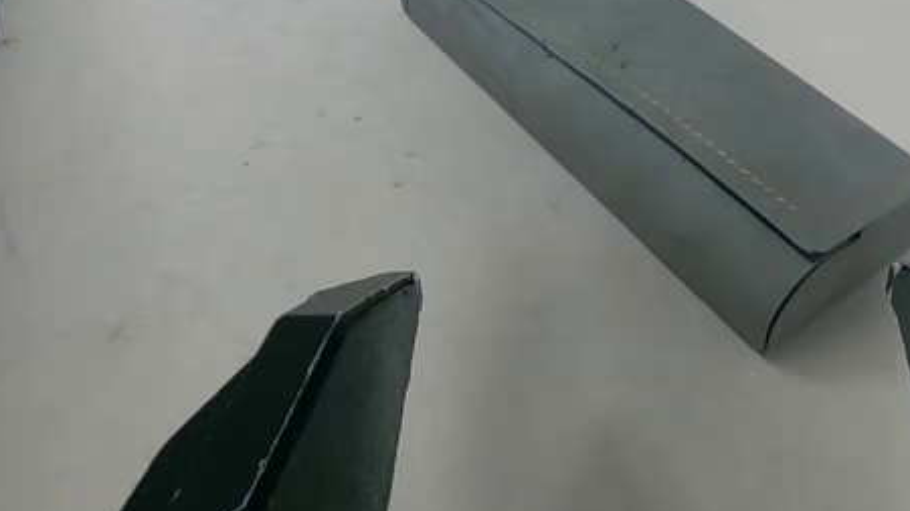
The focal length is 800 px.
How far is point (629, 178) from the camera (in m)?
0.168
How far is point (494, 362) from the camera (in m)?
0.155
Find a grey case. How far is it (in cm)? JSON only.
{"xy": [664, 114], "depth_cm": 16.5}
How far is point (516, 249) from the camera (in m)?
0.176
